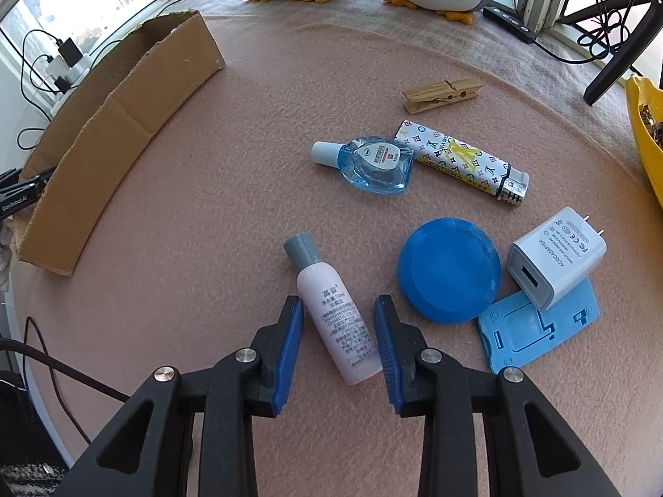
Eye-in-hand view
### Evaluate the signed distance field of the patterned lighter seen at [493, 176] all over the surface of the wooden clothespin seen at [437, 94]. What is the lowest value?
around 17 millimetres

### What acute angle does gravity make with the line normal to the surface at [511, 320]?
around 3 deg

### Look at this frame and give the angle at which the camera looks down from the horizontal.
around 71 deg

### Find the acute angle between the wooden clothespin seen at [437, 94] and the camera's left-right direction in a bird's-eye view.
around 20 deg

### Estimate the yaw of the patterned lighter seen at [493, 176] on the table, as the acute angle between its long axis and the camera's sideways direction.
around 29 deg

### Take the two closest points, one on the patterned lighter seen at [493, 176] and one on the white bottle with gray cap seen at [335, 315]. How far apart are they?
around 71 millimetres

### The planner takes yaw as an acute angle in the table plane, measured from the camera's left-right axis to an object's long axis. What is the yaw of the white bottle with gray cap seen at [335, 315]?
around 63 deg

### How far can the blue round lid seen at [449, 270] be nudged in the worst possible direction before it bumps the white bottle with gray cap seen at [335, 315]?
around 22 millimetres

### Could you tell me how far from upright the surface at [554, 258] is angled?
around 65 deg

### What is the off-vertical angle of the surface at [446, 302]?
around 88 deg

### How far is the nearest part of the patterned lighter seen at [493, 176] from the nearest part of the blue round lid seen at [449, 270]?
around 25 millimetres

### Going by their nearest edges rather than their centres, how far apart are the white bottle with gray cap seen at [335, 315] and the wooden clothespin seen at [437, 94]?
around 103 millimetres

